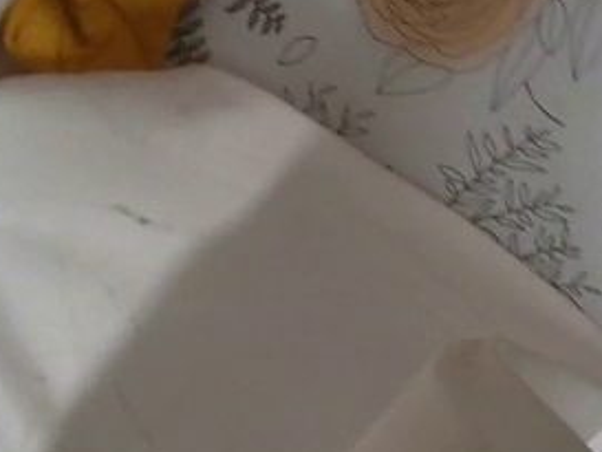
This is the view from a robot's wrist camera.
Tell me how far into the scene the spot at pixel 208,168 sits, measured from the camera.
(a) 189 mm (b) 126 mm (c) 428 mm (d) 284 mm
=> (a) 189 mm
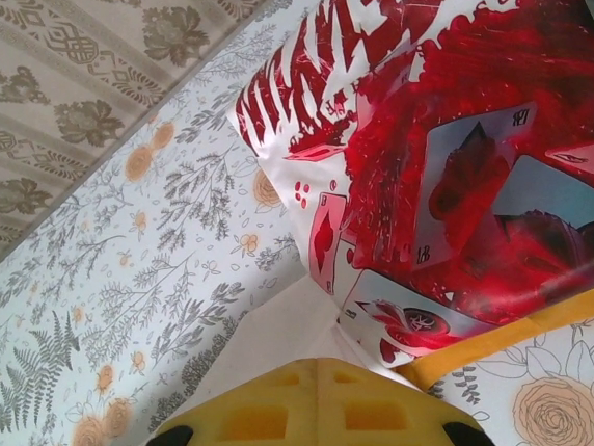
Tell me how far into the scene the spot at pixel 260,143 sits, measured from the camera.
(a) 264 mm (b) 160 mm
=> (a) 264 mm
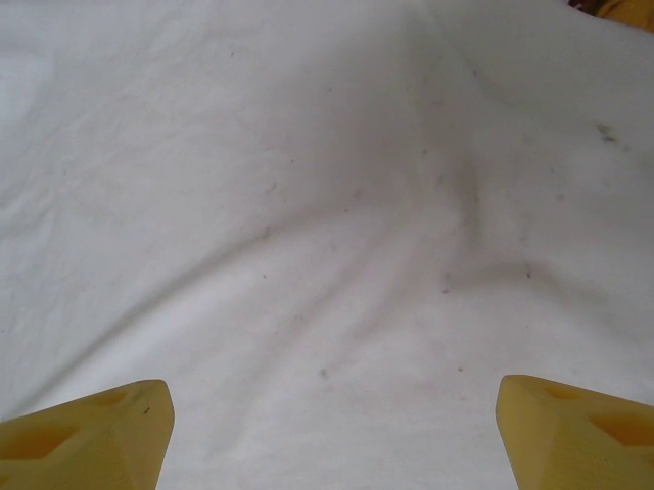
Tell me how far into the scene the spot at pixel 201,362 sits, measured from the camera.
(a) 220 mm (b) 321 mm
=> (a) 220 mm
